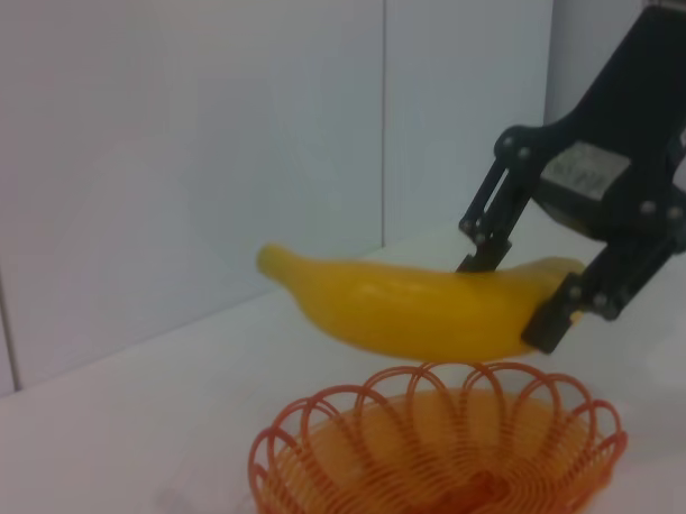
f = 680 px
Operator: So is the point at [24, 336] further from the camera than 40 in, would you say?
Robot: nope
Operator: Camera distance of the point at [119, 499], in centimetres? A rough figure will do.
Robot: 34 cm
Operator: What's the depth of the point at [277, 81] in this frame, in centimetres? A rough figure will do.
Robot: 56 cm
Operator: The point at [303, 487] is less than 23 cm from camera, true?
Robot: nope
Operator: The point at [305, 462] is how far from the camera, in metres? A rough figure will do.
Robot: 0.31 m
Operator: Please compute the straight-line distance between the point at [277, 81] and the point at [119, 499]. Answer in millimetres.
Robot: 347 mm
